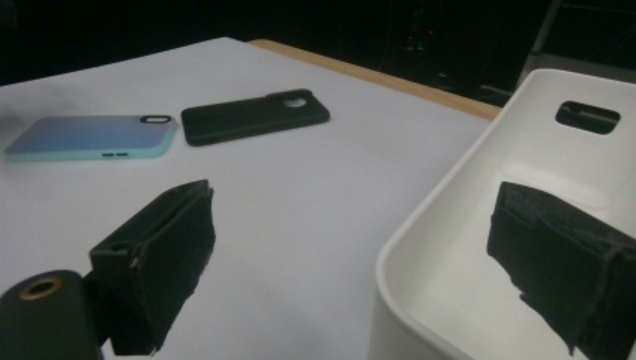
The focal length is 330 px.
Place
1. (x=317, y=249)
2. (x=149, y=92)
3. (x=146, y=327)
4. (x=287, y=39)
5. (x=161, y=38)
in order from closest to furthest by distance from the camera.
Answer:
(x=146, y=327), (x=317, y=249), (x=149, y=92), (x=161, y=38), (x=287, y=39)

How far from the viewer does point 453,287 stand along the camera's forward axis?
0.691ft

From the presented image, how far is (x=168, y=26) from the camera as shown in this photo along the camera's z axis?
116.3 cm

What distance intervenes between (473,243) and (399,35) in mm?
1537

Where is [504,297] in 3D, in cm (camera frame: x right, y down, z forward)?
(11.9, 7.5, 20.5)

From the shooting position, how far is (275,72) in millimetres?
513

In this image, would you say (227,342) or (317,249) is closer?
(227,342)

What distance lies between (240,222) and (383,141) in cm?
18.1

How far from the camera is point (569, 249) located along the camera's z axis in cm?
6.6

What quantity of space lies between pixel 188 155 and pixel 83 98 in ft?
0.722

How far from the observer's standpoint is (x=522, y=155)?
0.305m

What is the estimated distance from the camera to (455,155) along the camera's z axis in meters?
0.336

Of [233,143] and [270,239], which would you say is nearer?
[270,239]

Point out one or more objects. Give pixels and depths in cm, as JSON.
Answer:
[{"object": "iridescent phone case", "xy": [89, 137], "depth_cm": 34.0}, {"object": "long white bin", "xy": [426, 218], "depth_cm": 13.8}, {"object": "black phone case", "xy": [252, 116], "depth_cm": 37.3}]

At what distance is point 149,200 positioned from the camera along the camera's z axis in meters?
0.273

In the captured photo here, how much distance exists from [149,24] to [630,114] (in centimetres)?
126.8

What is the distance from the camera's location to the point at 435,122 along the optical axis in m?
0.392

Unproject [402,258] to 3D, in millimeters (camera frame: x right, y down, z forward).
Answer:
(35, 33, 134)
